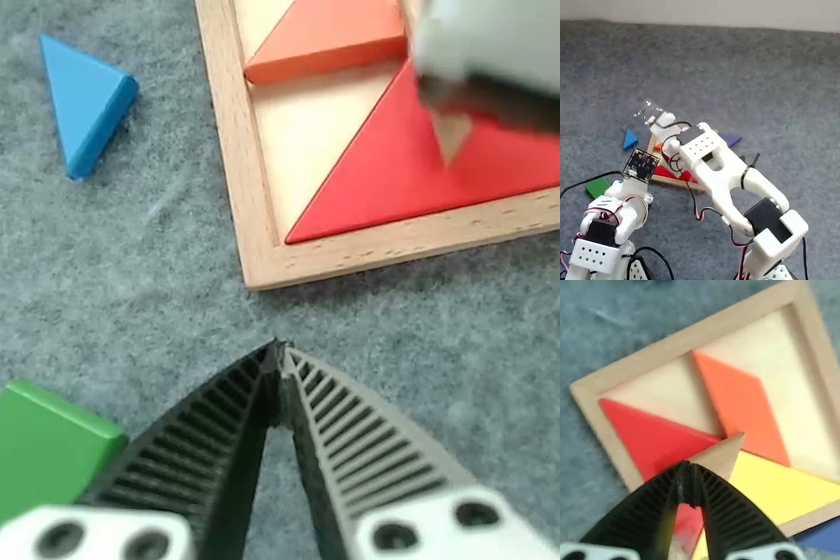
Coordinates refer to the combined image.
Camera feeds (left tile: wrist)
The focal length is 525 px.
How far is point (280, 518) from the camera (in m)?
0.132
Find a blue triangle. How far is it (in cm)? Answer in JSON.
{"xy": [87, 98], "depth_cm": 15.0}
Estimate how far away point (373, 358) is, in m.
0.135
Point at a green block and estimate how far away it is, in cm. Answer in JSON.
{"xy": [32, 448], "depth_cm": 13.3}
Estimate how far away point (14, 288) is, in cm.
15.4
